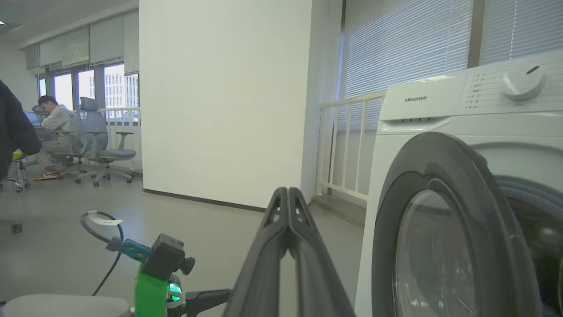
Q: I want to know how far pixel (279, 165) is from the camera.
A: 5.8 ft
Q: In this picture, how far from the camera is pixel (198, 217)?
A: 5.1 ft
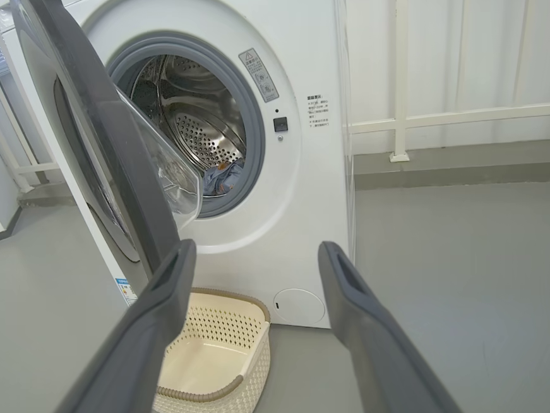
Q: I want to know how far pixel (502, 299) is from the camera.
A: 2.2 ft
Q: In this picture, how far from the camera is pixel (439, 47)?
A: 3.6 ft
